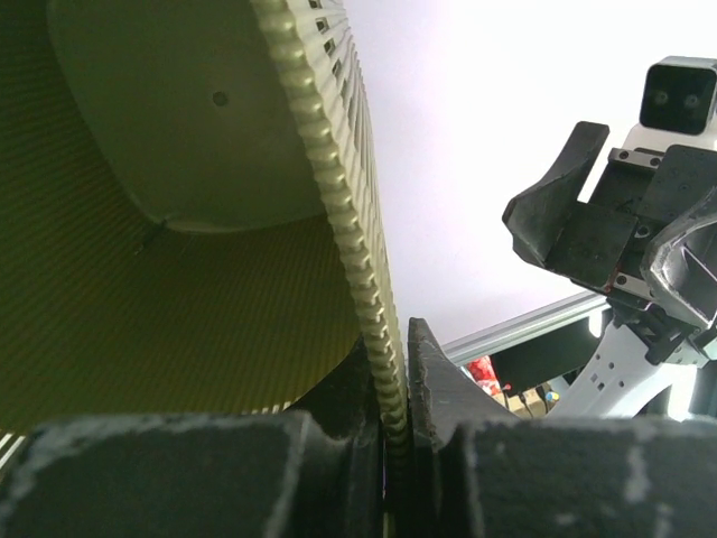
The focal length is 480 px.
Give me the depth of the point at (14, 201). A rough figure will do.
18 cm
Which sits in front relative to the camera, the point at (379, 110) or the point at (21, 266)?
the point at (21, 266)
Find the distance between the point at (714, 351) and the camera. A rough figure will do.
35 cm
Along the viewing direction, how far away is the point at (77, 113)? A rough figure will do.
21 cm
